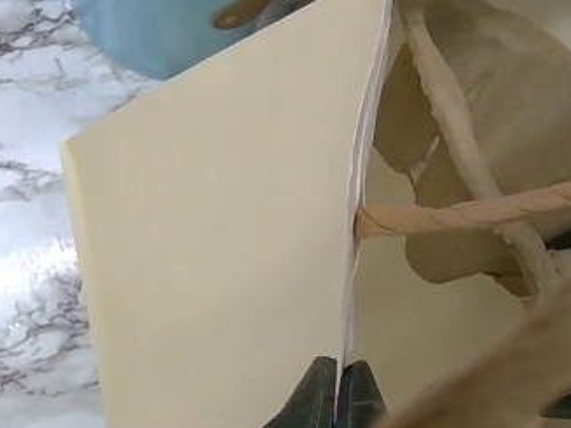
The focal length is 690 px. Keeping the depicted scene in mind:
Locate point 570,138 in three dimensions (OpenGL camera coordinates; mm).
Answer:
(90, 24, -212)

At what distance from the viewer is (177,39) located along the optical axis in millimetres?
354

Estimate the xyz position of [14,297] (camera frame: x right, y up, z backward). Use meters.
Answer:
(-0.141, -0.045, -0.374)

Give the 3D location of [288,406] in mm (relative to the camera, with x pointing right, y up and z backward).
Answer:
(1, -32, -111)

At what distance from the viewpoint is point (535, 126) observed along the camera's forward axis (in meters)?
0.21

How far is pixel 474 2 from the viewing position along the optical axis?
0.20 meters

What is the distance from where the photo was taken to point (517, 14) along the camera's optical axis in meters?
0.20

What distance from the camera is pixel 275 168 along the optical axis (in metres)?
0.18

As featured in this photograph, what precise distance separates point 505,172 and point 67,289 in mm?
253

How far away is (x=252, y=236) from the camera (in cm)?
18.3

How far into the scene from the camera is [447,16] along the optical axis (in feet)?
0.64

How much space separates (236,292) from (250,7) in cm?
19.0

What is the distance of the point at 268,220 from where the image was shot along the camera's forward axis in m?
0.18

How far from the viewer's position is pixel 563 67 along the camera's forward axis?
21.0cm
